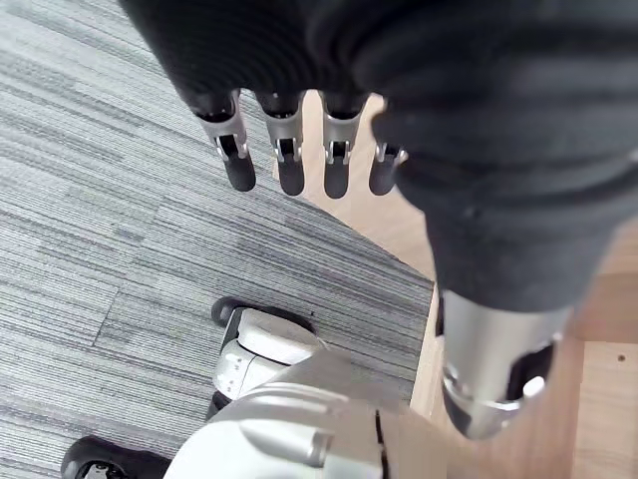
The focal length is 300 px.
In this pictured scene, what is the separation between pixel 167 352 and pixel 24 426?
21.7cm

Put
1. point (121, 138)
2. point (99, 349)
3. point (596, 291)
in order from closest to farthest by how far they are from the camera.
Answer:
1. point (596, 291)
2. point (99, 349)
3. point (121, 138)

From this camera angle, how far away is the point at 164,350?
0.517 metres

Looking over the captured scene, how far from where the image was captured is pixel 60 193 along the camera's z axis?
20.51 inches

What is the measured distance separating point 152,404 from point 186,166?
16.72 inches

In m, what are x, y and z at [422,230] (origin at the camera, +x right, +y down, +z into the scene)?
(0.148, -0.028, 0.473)

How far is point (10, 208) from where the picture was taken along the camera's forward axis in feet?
1.626

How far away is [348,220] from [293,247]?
0.415 feet

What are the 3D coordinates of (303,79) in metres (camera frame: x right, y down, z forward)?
(-0.006, -0.039, 0.070)

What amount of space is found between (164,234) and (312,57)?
1.887 ft

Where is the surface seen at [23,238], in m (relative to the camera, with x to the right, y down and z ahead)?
(-0.500, -0.015, 0.494)

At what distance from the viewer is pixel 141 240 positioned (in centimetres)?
54.2

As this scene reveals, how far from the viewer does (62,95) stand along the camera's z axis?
1.800 ft

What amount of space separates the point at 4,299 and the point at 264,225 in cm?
42.5

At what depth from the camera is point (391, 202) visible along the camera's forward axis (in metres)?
0.446

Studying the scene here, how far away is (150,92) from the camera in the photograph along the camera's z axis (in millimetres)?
592

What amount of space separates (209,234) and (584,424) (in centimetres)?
83.7

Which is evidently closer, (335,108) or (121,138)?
(335,108)

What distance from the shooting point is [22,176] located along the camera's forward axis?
0.510 metres

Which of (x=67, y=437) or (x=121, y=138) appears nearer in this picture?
(x=67, y=437)

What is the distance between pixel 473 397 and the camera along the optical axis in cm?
6.7

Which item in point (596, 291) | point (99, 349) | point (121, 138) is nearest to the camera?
point (596, 291)

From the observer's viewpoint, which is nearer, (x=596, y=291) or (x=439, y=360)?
(x=596, y=291)
